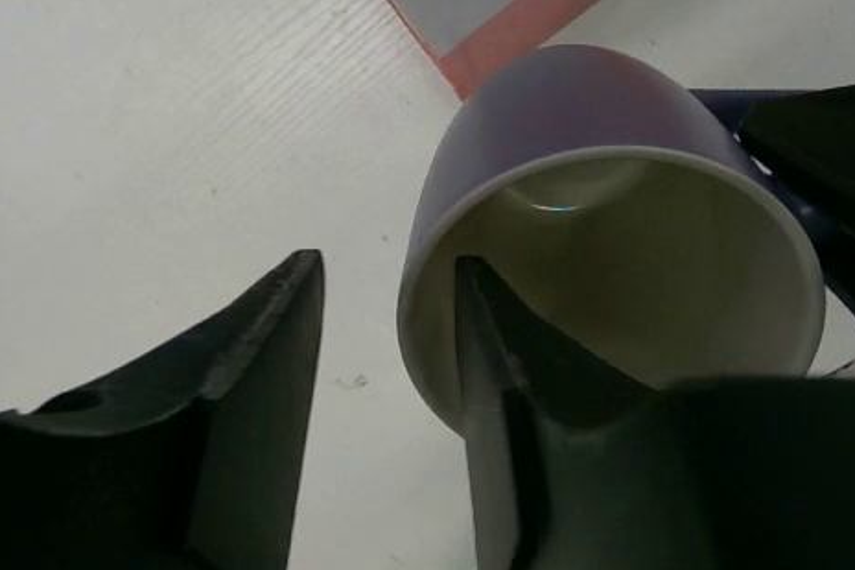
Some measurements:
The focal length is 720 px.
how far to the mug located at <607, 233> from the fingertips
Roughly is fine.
8 centimeters.

